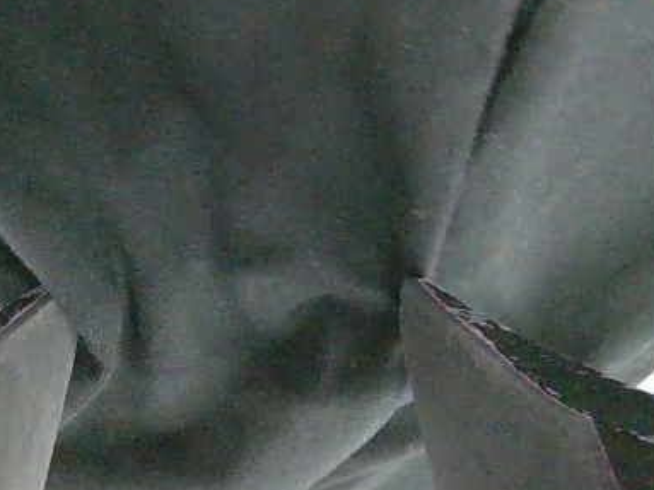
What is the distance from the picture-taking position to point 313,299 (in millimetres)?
153

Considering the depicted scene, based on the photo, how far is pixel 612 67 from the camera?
0.138 m

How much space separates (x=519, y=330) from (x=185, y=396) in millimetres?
92

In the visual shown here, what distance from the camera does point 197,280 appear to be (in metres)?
0.141

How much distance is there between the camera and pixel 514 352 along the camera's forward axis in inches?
4.00

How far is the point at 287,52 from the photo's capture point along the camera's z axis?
115mm

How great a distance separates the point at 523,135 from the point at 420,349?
4.8 centimetres

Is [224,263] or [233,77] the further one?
[224,263]

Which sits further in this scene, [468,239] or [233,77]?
[468,239]

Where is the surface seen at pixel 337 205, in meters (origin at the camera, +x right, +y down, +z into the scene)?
(0.002, -0.008, 0.138)

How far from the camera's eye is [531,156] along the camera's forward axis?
0.473 ft

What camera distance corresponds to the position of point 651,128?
154 mm

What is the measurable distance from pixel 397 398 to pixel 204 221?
74 millimetres

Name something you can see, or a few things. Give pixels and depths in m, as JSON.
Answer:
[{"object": "black cloth", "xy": [226, 359], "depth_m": 0.159}]

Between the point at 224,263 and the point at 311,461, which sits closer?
the point at 224,263

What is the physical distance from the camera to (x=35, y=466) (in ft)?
0.377

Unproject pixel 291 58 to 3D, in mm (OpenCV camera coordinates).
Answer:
(-7, -33, 116)

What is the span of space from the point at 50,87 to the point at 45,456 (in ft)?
0.228
